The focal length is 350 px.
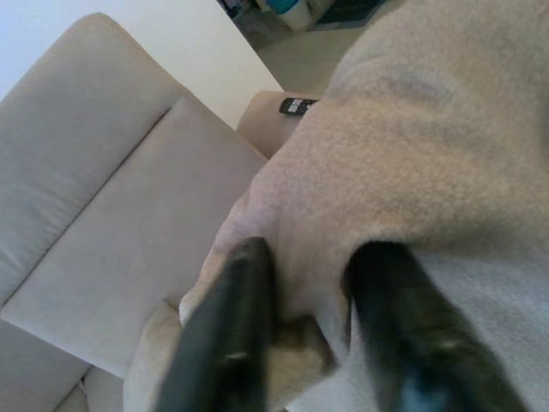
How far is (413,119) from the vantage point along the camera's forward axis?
8.3cm

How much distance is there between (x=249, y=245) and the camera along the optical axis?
0.289 feet

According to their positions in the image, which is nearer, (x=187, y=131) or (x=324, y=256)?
(x=324, y=256)

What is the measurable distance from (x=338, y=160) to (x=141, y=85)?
693 mm

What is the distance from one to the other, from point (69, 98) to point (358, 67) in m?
0.68

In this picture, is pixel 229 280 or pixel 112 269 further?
pixel 112 269

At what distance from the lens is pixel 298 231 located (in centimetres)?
8.0

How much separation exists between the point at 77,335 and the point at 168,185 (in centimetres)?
35.4

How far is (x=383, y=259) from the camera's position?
0.232 feet

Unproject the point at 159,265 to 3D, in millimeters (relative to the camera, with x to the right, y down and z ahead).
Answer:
(-241, 122, 737)

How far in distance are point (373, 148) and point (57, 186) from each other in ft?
2.35

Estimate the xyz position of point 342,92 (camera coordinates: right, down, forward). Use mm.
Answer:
(19, -32, 96)

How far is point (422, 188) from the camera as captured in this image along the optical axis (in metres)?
0.07

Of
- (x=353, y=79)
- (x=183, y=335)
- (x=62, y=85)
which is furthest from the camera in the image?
(x=62, y=85)

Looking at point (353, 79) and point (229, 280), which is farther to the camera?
point (353, 79)

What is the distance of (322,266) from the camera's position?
2.96 inches

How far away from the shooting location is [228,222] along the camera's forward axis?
11.7cm

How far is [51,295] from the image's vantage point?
0.69 m

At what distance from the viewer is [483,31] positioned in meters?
0.09

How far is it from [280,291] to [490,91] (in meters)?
0.07

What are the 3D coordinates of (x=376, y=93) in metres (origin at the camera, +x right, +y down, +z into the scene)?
(0.026, -0.029, 0.090)

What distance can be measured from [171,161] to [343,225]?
2.272 ft

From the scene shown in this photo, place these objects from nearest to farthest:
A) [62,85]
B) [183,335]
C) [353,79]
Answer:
[183,335] → [353,79] → [62,85]
